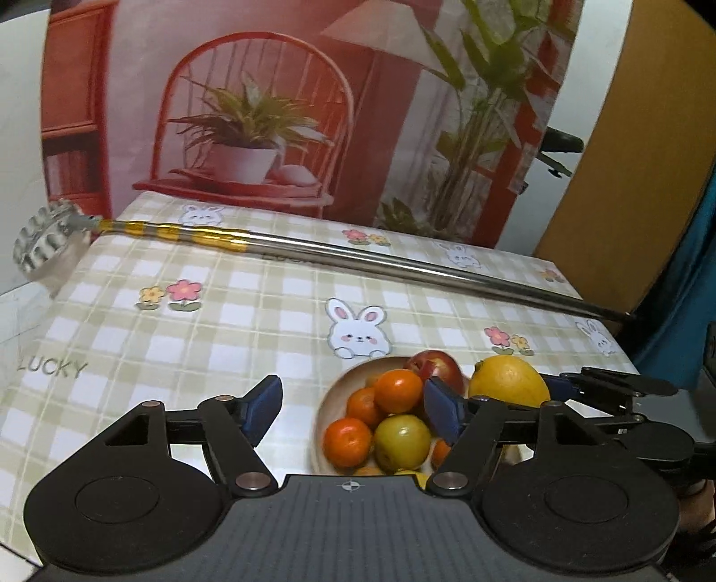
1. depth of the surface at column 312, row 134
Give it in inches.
27.4
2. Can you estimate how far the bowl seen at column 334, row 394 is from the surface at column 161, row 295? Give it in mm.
243
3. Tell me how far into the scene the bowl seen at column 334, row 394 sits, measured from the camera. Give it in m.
0.292
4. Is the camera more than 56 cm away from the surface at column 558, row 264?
yes
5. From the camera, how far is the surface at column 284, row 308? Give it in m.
0.402
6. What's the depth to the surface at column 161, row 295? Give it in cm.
36.1
